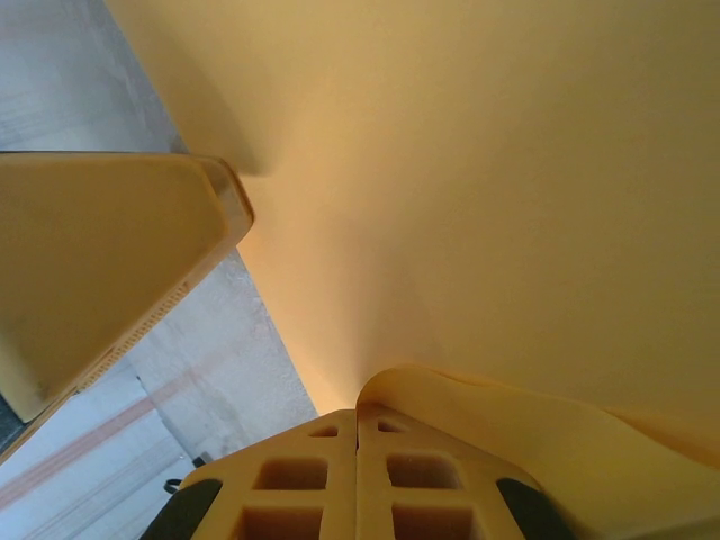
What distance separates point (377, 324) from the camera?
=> approximately 7.5 centimetres
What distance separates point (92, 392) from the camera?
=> approximately 62.8 centimetres
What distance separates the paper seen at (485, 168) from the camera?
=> approximately 4.5 centimetres
